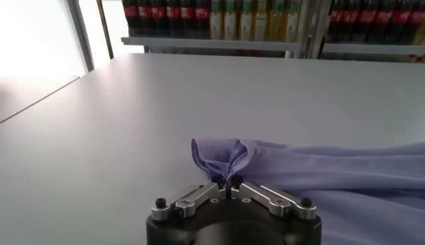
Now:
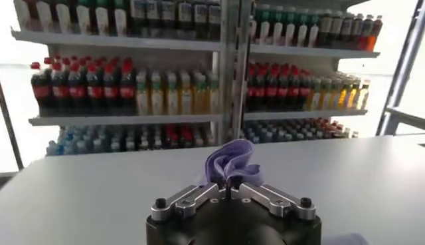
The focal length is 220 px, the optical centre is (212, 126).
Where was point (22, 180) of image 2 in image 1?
[114, 63]
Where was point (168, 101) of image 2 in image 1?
[241, 24]
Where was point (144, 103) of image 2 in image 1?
[217, 26]
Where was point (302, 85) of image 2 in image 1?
[416, 9]
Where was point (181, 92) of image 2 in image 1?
[256, 15]
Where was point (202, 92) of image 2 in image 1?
[278, 15]
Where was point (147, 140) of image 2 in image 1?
hidden
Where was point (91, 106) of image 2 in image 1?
[170, 28]
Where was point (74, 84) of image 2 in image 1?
[155, 4]
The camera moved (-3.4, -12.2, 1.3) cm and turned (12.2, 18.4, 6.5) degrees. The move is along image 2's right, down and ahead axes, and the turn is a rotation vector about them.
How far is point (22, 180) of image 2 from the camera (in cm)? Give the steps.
Match in image 1: (114, 63)
Lens distortion: small
Corrected for the turn = (114, 63) rotated by (-12.2, -18.4, -6.5) degrees = (12, 121)
Disparity in y = 121 - 180 = -59 px
Pixels from centre = 121 - 126 = -5 px
Depth = (focal length · move down - pixels from centre · move ahead) / disparity = (220 · (-12.2) - (-5) · 1.3) / (-59) = (-2684 - (-6.5)) / (-59) = -2677.5 / (-59) = 45.4 cm
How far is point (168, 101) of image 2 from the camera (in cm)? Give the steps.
Match in image 1: (241, 24)
Lens distortion: small
Corrected for the turn = (241, 24) rotated by (-12.2, -18.4, -6.5) degrees = (161, 77)
Disparity in y = 77 - 101 = -24 px
Pixels from centre = 77 - 126 = -49 px
Depth = (focal length · move down - pixels from centre · move ahead) / disparity = (220 · (-12.2) - (-49) · 1.3) / (-24) = (-2684 - (-63.7)) / (-24) = -2620.3 / (-24) = 109.2 cm
